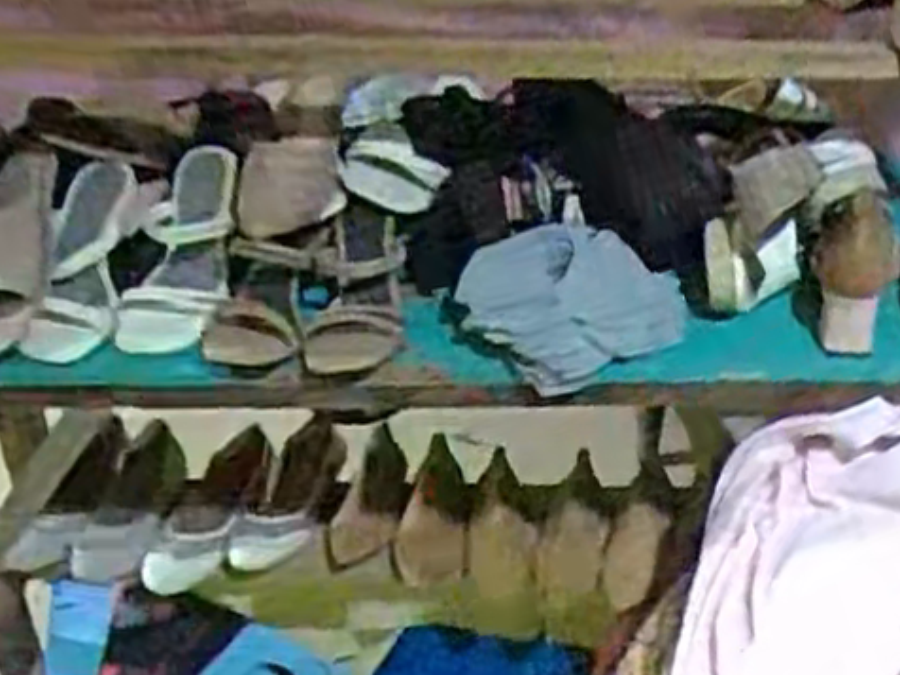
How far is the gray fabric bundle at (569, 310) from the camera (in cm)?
117.1
